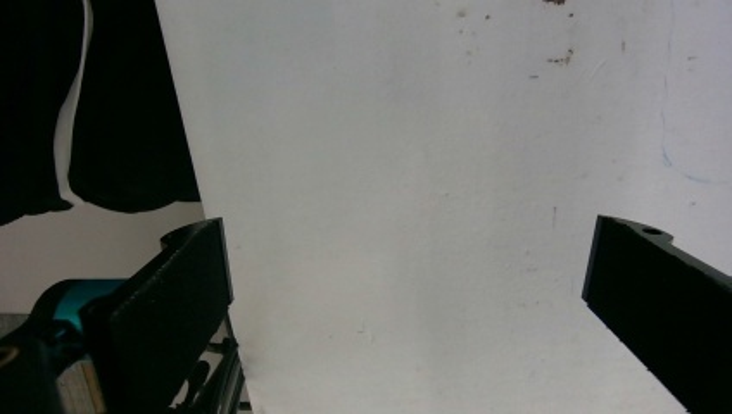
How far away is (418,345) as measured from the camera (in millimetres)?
279

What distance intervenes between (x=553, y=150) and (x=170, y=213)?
0.998m

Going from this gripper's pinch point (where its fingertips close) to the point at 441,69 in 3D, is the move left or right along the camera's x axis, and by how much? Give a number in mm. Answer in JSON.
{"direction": "right", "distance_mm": 37}

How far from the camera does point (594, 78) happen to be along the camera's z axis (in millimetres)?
221

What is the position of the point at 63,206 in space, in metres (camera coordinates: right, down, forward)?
(-0.320, 0.000, 0.394)

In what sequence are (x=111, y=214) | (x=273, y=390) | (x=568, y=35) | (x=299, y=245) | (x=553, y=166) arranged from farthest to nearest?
(x=111, y=214) → (x=273, y=390) → (x=299, y=245) → (x=553, y=166) → (x=568, y=35)

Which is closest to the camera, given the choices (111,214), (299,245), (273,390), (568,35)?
(568,35)

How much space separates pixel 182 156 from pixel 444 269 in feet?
0.838

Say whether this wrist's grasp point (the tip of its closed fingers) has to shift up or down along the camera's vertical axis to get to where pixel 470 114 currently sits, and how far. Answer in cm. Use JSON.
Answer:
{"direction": "up", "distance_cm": 6.3}

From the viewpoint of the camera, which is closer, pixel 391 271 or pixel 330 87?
pixel 330 87

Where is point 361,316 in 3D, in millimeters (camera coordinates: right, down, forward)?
(-3, 81, 276)

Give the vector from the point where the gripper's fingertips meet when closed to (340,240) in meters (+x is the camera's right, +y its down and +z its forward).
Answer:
(-0.026, 0.017, 0.148)

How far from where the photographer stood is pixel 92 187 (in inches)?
14.20

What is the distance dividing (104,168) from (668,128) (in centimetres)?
44.5

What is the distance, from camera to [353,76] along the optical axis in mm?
231

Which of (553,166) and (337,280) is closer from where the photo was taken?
(553,166)

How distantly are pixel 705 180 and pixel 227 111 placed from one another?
30.5 centimetres

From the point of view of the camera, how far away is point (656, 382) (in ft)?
0.901

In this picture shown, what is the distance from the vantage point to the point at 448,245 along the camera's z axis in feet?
0.840

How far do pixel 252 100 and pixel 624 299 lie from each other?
0.221 m

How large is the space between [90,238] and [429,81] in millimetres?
1156

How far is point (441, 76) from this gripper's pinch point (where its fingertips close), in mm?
148

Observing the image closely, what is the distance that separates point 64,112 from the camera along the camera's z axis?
1.039ft

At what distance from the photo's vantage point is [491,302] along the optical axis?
26.5 cm

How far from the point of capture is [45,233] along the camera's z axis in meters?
1.047

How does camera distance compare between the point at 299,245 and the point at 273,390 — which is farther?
the point at 273,390

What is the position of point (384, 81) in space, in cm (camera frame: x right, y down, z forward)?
(1.1, -7.6, 23.0)
